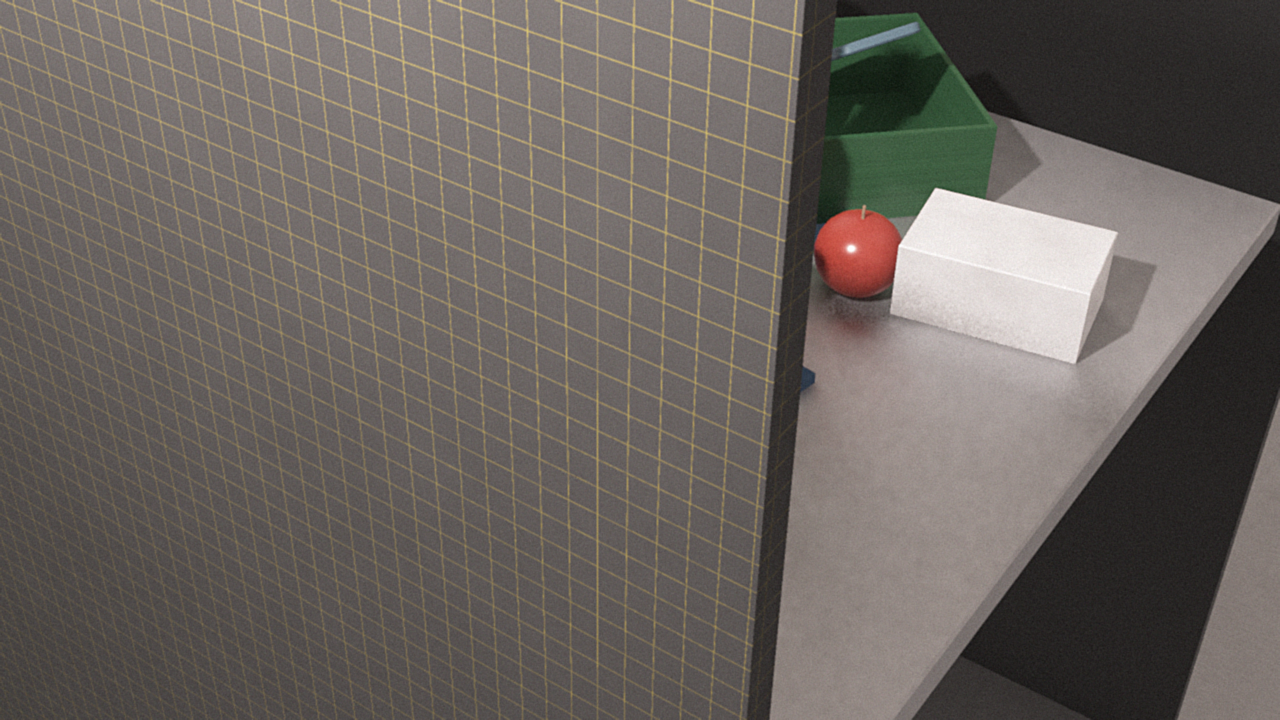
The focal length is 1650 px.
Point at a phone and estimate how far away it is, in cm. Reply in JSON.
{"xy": [875, 40], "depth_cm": 124.4}
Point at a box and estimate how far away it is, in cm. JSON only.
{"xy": [1003, 274], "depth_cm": 113.2}
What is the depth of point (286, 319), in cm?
71.3
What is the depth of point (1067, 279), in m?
1.125
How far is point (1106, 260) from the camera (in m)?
1.152
